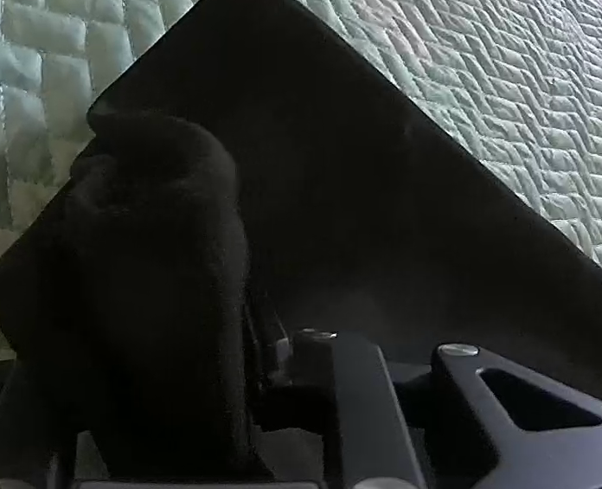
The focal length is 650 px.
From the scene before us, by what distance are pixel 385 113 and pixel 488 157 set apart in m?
0.10

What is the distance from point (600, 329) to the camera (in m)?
0.21

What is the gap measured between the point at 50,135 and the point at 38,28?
3.8 centimetres

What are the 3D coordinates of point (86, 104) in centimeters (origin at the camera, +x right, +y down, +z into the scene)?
(-6.1, -3.9, 17.3)

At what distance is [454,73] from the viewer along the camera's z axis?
0.31 metres

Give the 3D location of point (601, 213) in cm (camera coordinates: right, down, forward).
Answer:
(16.8, -1.2, 33.2)

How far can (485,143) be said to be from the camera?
0.29m

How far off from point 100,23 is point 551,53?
0.34 m

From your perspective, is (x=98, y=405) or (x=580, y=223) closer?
(x=98, y=405)

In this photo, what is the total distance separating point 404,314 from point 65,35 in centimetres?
12.8

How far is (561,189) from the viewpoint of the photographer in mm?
311

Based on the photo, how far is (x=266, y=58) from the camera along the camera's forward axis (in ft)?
0.61

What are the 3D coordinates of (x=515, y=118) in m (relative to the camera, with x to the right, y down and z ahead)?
(0.116, -0.063, 0.326)

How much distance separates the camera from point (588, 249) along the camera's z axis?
0.975 feet

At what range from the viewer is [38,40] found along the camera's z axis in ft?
0.56

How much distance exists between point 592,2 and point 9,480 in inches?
25.15

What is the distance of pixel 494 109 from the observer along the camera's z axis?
0.32 m

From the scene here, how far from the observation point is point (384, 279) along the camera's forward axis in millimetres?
166

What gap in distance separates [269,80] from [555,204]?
7.12 inches
